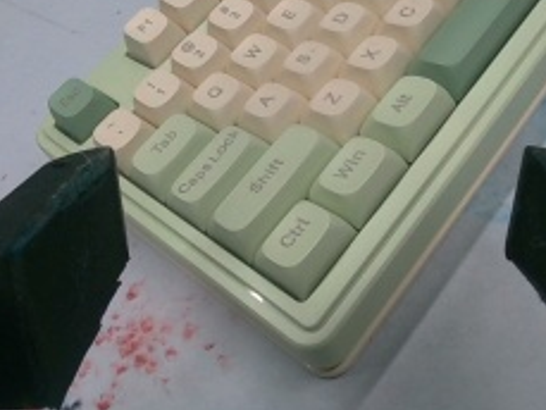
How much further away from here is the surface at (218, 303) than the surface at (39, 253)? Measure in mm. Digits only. 86
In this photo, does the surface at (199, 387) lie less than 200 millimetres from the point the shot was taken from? Yes
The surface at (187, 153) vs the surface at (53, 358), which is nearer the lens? surface at (53, 358)
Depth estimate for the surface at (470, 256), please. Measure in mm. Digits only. 140
